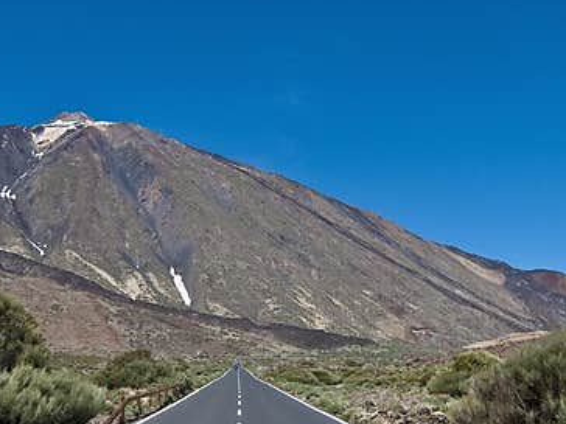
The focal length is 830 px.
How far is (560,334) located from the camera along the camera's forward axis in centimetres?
1571

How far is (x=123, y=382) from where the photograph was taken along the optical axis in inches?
1851

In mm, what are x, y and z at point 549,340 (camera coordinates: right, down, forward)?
(4950, 2436, 15327)

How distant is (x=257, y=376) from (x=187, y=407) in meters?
35.2

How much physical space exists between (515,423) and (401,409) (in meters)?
11.9

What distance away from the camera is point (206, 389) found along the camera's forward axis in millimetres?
44400

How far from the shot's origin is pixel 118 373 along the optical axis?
47.7 meters

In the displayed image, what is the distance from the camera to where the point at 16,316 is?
21.2 m

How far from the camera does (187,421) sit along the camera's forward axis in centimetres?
2337

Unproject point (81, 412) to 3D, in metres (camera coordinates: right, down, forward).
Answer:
(-5.01, 5.01, 20.00)

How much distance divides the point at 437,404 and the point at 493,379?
1221 centimetres

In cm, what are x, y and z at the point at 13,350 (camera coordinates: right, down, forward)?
(-672, 347, 2016)

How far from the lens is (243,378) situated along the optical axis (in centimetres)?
6045

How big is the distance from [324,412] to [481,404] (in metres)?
13.4

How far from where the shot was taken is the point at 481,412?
1551 centimetres

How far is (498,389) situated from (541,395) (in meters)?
0.93

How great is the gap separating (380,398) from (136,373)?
20.4 meters

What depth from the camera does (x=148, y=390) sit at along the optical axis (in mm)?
38233
